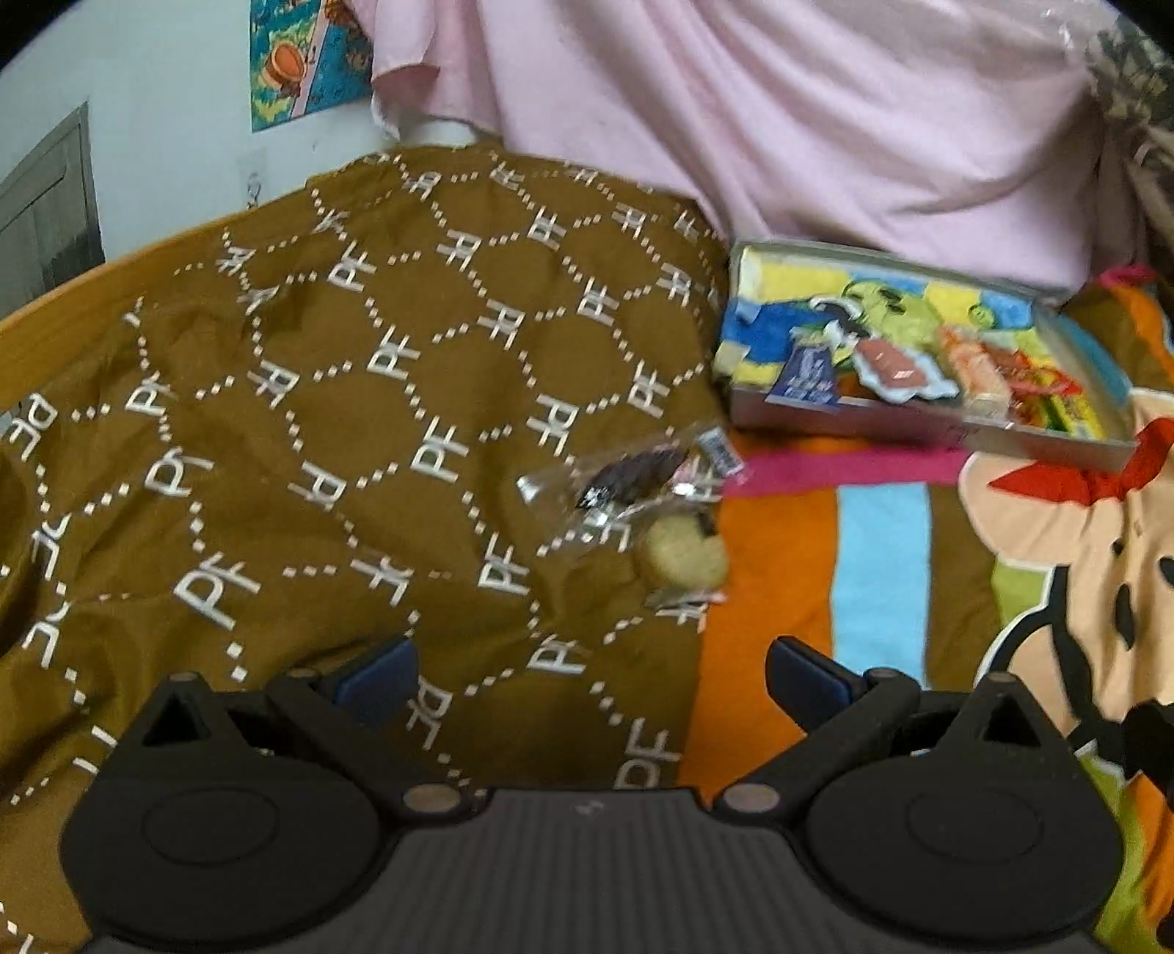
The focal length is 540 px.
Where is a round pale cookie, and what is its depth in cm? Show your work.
Location: (685, 558)
Edge pixels: (638, 552), (726, 552)
Size in the image = 726 - 638 = 88 px
True size ~ 4.8 cm
Depth = focal length * true size / size in the image = 540 * 4.8 / 88 = 29.5 cm
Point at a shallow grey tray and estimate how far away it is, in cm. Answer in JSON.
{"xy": [918, 431], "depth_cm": 31.8}
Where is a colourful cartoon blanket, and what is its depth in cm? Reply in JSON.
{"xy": [880, 588], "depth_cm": 27.9}
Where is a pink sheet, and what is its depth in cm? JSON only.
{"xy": [808, 111], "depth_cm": 41.1}
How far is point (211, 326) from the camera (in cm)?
23.9
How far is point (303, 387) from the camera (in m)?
0.267
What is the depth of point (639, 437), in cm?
34.4
